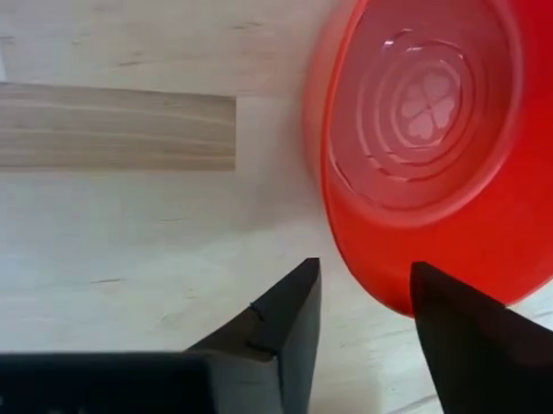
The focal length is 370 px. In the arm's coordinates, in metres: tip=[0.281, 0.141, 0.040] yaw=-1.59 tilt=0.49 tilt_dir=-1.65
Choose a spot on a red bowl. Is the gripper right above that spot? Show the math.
Red bowl: at (479, 151)
Spot straight below the gripper: (367, 275)
Offset right in the image ≈ 0.065 m
Offset up in the image ≈ 0.025 m
Image right, in the arm's axes = (cos(yaw), sin(yaw)) = (cos(-1.59), sin(-1.59)) = (-0.019, -1.000)
Image up, in the arm's axes = (-sin(yaw), cos(yaw)) = (1.000, -0.019)
Move = offset right * image right + offset up * image up = 0.065 * (-0.019, -1.000) + 0.025 * (1.000, -0.019) = (0.024, -0.065) m
Target = tip + move = (0.281, 0.141) + (0.024, -0.065) = (0.305, 0.076) m
Distance to move = sqrt(0.024^2 + (-0.065)^2) = 0.069 m
Lined up (within 0.02 m)? 0.069 >= 0.02, so no
